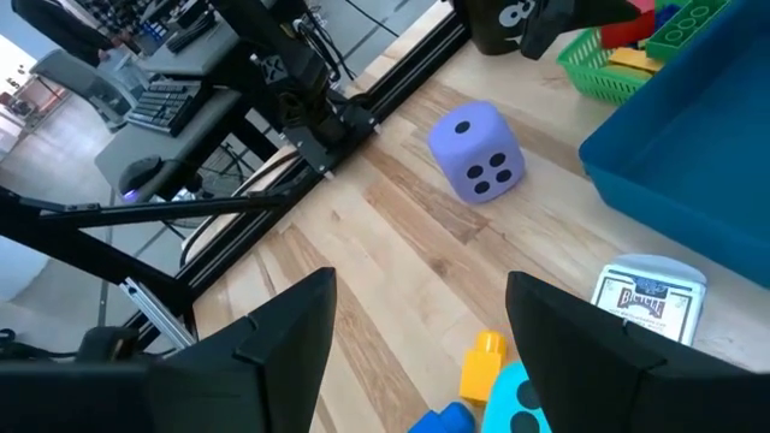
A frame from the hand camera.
What move in the plane at right angles to the fingers makes the tool tip face the small yellow plastic brick at (485,359) head-on? No need to be exact.

right: 71 mm; down: 162 mm

Check whether the purple die at (472,138) sits less than 200 mm away from the jaw tips. Yes or no?

no

How far is the small yellow plastic brick at (485,359) beyond where the jaws currently end, along the gripper axis? No need to be exact.

about 160 mm

